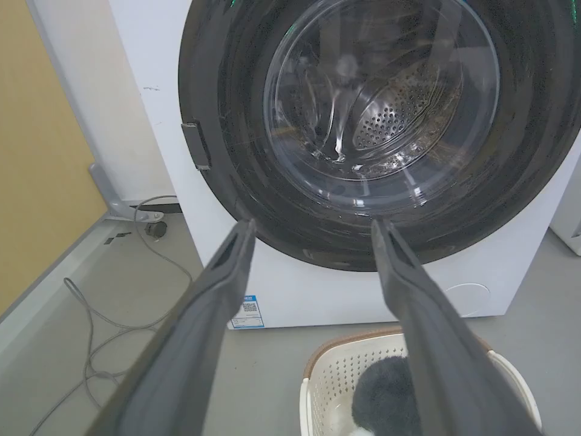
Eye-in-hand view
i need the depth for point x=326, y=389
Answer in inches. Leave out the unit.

19.5

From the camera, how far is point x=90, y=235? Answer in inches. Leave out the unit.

40.6

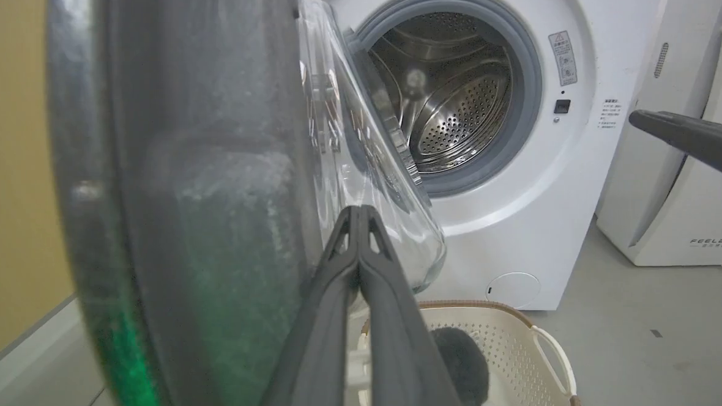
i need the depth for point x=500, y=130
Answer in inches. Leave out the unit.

20.4

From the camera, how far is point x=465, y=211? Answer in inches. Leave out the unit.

22.6

